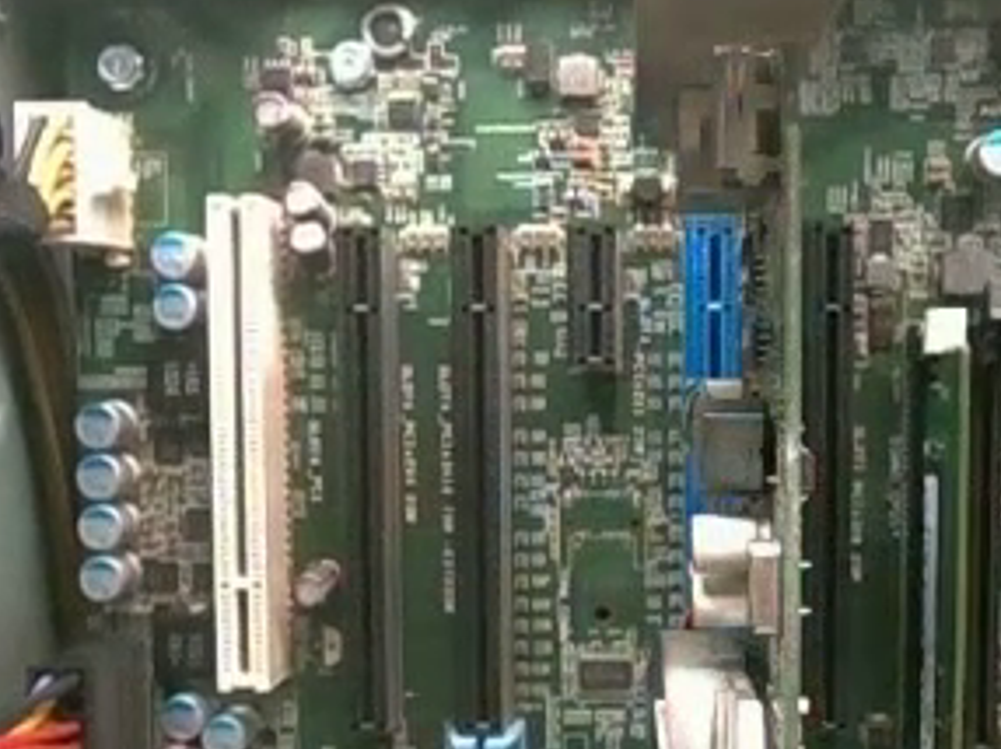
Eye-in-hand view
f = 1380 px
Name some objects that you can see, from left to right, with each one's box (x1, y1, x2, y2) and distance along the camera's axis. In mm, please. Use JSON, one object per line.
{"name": "white PCI slot", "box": [206, 196, 290, 693], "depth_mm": 236}
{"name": "black RAM slot", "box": [340, 228, 406, 735], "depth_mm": 242}
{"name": "black RAM slot", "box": [452, 228, 511, 724], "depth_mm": 248}
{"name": "black RAM slot", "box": [567, 224, 623, 374], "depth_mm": 240}
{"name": "blue PCIe slot", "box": [682, 214, 742, 522], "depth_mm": 240}
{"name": "black RAM slot", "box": [802, 224, 854, 728], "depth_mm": 239}

